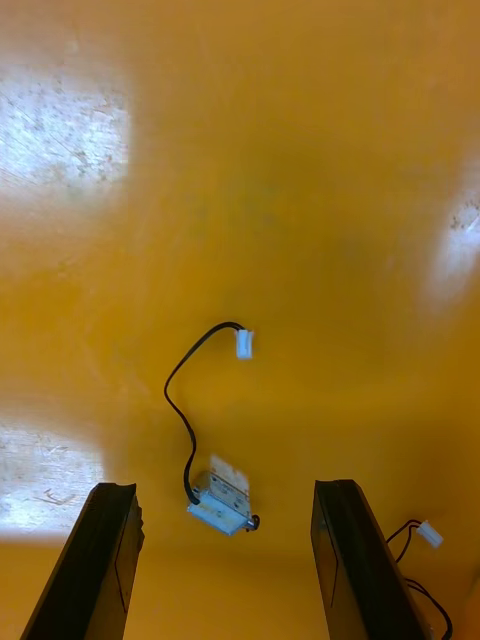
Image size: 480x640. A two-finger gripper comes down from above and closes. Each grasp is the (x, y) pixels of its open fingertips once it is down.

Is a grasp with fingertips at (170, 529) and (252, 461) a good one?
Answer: Yes

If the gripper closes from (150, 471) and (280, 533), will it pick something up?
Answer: No

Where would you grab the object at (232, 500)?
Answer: [[185, 561], [254, 441]]

